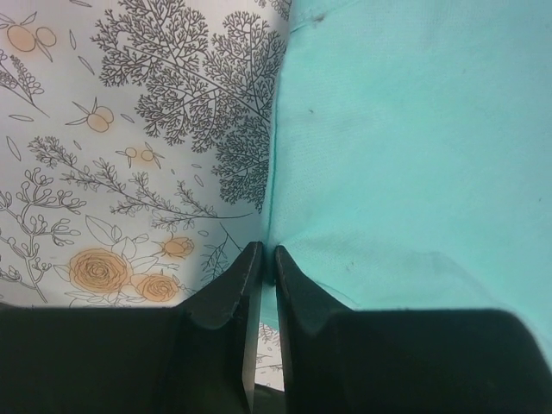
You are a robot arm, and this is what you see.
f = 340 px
1. Which one is deeper in the image, the surface at (296, 26) or the surface at (503, 249)?
(A) the surface at (296, 26) (B) the surface at (503, 249)
(B) the surface at (503, 249)
2. In this image, is the surface at (146, 229) over 47 centimetres away from the camera?
(A) Yes (B) No
(B) No
3. please estimate depth for the surface at (297, 83)
(A) 8.8 centimetres (B) 12.6 centimetres (C) 18.1 centimetres
(C) 18.1 centimetres
